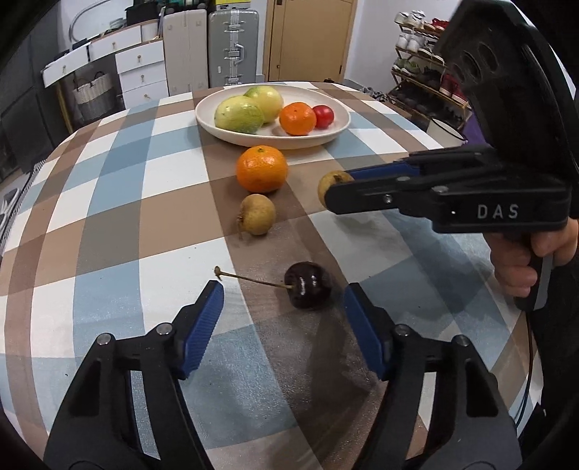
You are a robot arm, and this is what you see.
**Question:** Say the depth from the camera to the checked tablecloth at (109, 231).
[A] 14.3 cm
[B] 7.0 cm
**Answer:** [A] 14.3 cm

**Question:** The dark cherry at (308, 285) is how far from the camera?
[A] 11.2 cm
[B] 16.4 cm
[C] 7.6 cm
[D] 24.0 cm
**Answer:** [A] 11.2 cm

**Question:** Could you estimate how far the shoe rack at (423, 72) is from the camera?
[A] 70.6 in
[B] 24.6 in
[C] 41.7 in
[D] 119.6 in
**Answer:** [C] 41.7 in

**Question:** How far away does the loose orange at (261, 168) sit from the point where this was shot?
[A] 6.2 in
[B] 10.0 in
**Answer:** [A] 6.2 in

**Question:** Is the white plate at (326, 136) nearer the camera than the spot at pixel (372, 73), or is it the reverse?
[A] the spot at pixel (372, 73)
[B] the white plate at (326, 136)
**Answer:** [B] the white plate at (326, 136)

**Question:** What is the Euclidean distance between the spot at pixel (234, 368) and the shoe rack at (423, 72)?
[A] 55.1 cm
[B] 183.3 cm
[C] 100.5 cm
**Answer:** [B] 183.3 cm

